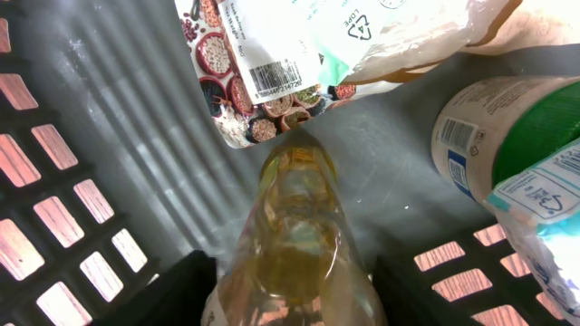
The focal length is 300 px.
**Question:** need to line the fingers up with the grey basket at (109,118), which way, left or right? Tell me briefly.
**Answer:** The grey basket at (109,118) lies to the gripper's left.

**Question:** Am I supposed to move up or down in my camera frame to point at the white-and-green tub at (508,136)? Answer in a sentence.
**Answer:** Seen from the hand camera, aiming at the white-and-green tub at (508,136) calls for a shift up.

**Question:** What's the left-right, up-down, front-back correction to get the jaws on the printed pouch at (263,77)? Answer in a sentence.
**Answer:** Your fingertips get to the printed pouch at (263,77) if you move the hand 1.3 centimeters to the left, 4.7 centimeters up and 7.5 centimeters forward.

